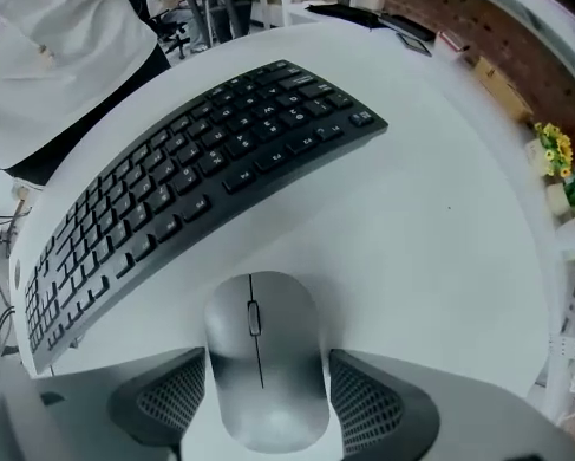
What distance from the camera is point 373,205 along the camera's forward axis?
151mm

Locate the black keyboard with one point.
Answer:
(200, 175)

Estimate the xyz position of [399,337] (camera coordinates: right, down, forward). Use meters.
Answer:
(0.092, 0.081, 0.115)

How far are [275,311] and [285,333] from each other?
0.015 m

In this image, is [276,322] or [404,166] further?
[404,166]

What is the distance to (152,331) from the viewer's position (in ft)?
0.371

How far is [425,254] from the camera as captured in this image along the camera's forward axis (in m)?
0.135

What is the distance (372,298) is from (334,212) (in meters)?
0.075

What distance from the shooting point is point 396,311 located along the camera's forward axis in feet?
0.398

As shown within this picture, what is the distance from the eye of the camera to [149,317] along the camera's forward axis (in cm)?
11.7

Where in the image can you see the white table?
(448, 248)

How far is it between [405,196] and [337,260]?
0.296 feet

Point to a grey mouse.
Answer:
(257, 348)

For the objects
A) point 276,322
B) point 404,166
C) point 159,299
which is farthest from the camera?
point 404,166

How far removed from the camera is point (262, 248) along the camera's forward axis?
0.138 metres

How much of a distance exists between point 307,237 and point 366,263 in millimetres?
51

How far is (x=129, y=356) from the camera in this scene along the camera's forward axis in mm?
104

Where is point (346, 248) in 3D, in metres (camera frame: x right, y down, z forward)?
(0.047, 0.014, 0.139)

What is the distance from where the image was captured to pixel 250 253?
136mm

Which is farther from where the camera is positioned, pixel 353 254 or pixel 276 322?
pixel 353 254
